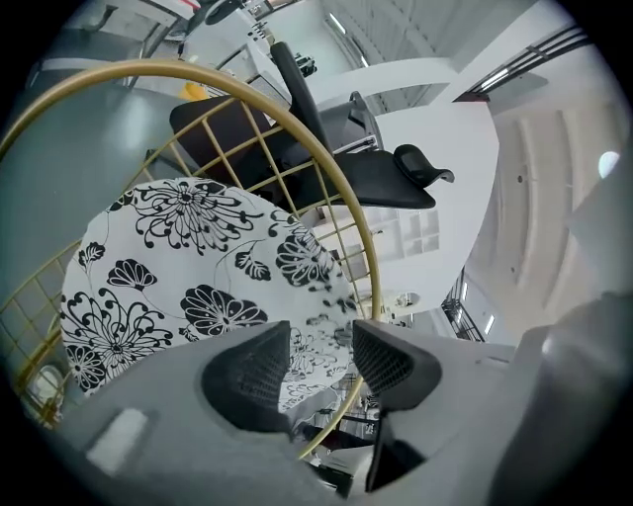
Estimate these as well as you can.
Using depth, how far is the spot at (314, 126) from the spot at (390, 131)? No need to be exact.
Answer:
roughly 241 cm
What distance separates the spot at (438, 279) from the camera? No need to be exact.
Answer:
roughly 244 cm
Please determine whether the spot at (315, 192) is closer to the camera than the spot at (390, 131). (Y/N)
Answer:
Y
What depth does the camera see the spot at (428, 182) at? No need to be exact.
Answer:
roughly 41 cm
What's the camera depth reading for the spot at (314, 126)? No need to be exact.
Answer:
roughly 20 cm
